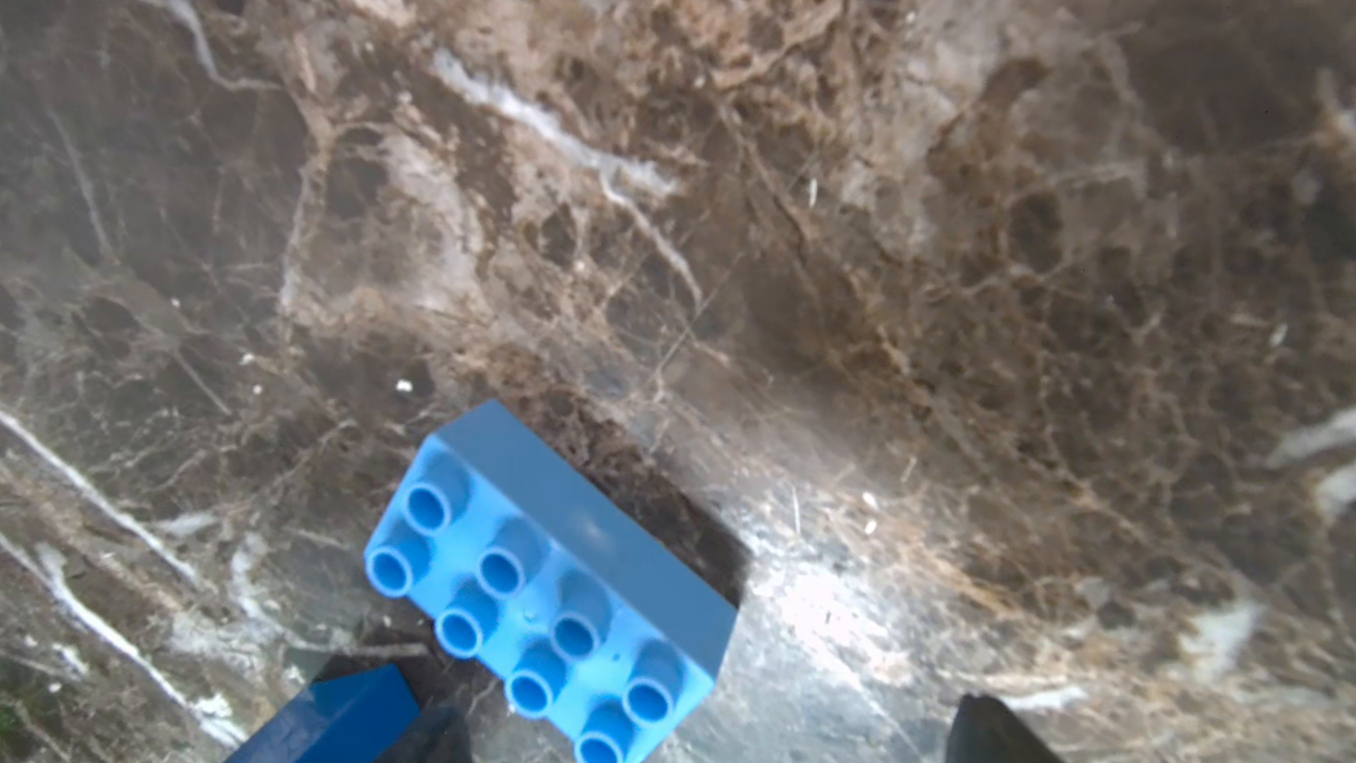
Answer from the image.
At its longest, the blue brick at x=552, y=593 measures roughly 0.062 m.
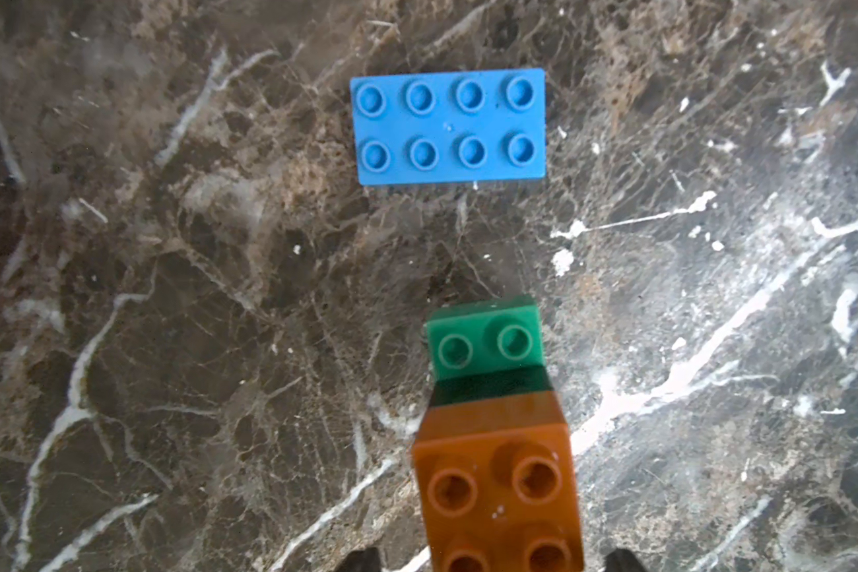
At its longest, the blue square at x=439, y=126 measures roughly 0.063 m.
